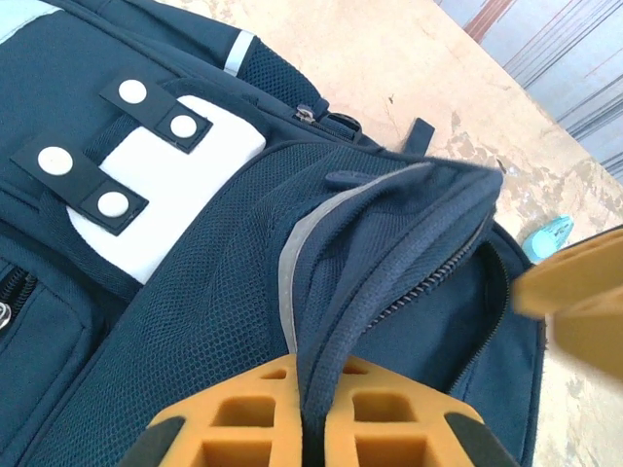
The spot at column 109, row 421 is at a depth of 12.1 centimetres.
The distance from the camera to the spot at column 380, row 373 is 7.8 centimetres.
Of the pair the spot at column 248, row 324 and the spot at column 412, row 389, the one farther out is the spot at column 248, row 324.
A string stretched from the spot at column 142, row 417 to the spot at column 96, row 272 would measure 7.9 centimetres.
